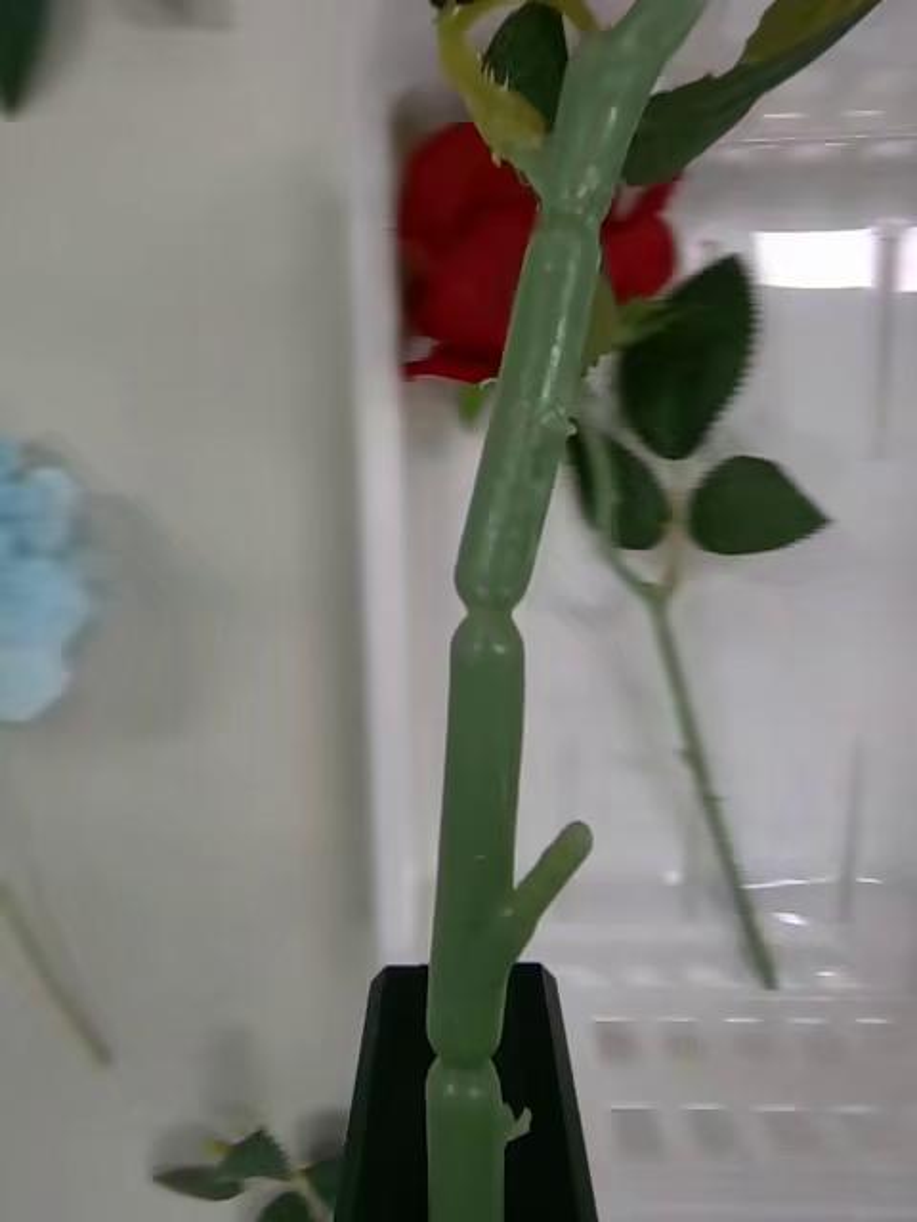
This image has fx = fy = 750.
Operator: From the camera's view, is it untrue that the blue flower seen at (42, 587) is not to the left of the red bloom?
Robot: yes
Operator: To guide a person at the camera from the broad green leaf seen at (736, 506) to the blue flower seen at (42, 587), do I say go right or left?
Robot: left
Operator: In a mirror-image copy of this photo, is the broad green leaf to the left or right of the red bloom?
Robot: left
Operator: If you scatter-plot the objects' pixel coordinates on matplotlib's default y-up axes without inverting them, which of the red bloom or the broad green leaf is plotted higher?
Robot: the broad green leaf
